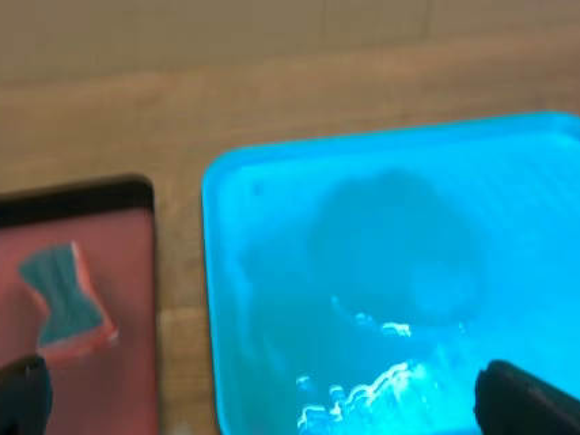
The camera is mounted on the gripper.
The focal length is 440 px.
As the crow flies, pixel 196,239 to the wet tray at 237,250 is 1.6 inches.
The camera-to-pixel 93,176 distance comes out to 17.6 inches.
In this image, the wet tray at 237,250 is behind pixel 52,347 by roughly 3.3 inches.
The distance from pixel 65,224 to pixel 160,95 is 8.6 inches.
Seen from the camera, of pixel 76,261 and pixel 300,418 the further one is pixel 76,261.
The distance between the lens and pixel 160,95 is 21.3 inches.
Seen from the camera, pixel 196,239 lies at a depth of 15.4 inches.
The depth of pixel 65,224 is 15.6 inches.
